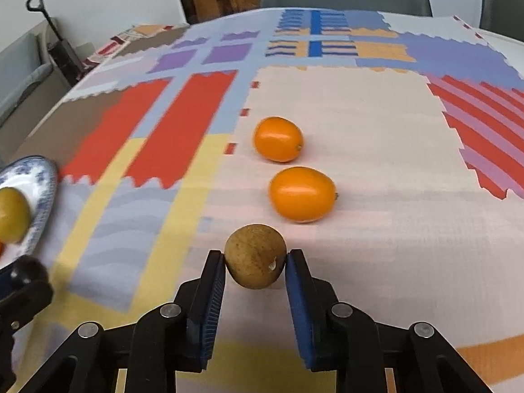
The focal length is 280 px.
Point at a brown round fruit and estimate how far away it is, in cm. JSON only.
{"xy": [254, 255], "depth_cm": 10.8}
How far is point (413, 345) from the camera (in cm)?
5.4
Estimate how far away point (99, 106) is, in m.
0.327
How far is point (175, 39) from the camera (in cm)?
46.1
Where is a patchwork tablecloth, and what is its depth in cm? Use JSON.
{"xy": [364, 125], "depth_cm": 21.1}
